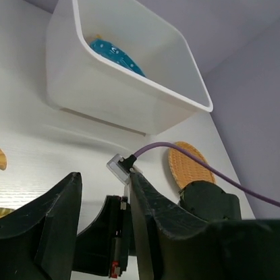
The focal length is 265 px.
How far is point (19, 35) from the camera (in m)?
0.55
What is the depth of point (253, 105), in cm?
88.9
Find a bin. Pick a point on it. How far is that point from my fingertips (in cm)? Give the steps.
Where the fingertips would meet: at (104, 176), depth ≈ 14.9 cm
Bin: at (119, 96), depth ≈ 48.7 cm
Ahead = object depth - fingertip depth = 48.7 - 14.9 = 33.8 cm
Right of the fingertips ≈ 1.5 cm
Down from the fingertips ≈ -11.0 cm
Straight-line distance = sqrt(ahead^2 + right^2 + down^2) = sqrt(33.8^2 + 1.5^2 + (-11.0)^2) = 35.6 cm
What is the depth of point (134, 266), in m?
0.45
